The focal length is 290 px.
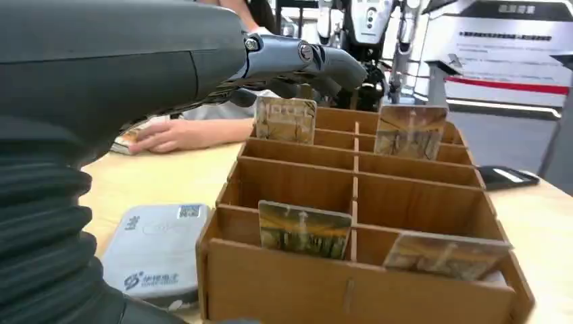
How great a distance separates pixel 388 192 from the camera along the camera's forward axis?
0.228 metres

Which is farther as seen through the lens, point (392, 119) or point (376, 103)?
point (376, 103)

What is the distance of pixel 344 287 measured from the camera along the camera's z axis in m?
0.177

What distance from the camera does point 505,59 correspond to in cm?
475.0

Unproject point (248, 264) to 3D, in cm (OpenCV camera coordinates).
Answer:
(-2.7, 6.5, 18.6)

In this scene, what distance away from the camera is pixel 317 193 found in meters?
0.237

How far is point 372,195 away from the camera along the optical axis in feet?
0.758

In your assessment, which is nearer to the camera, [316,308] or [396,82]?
[316,308]

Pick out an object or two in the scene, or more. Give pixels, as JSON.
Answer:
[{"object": "upright card", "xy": [304, 230]}]

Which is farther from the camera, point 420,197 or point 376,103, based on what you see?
point 376,103

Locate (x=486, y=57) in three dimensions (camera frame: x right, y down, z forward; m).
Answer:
(3.255, -1.781, 4.780)

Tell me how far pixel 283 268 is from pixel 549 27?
640.9cm

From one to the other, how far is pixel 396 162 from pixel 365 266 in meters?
0.102

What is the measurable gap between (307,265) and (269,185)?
8.3 cm

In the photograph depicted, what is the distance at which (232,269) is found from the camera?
189 mm

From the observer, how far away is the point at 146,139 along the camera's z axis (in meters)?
0.512

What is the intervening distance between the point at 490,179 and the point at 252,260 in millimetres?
472

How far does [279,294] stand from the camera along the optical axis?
188 millimetres
